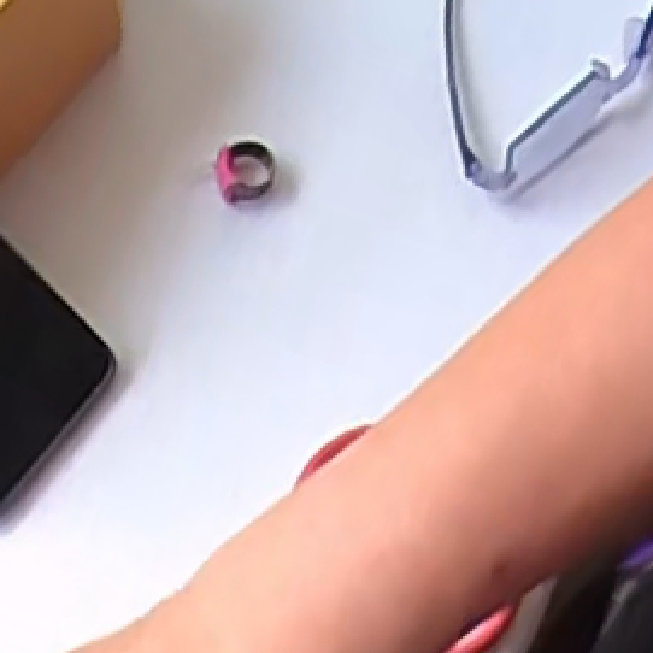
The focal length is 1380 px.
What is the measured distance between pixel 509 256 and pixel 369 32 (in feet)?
0.343

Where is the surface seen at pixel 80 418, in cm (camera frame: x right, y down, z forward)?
(-8.6, 3.2, 47.9)

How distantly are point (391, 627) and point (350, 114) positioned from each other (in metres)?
0.263

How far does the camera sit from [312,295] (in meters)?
0.515

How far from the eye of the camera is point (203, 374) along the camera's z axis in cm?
50.1

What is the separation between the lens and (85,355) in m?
0.472

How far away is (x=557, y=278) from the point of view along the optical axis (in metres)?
0.329

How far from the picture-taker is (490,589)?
31.5 centimetres

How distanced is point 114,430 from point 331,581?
0.198 m

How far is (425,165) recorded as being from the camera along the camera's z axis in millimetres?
512

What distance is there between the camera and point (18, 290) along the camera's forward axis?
454 mm

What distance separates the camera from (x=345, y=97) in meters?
0.521

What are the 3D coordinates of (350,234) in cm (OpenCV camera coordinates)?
(0.9, -3.5, 51.9)

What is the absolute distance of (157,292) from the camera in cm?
49.6

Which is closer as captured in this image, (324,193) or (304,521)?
(304,521)

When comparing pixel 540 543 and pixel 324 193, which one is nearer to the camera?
pixel 540 543

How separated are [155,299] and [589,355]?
21.9 centimetres

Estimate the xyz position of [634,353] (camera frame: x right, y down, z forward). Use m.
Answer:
(0.069, 0.006, 0.313)

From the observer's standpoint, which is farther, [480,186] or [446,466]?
[480,186]

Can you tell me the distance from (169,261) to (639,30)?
0.195 m

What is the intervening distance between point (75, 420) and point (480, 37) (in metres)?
0.225
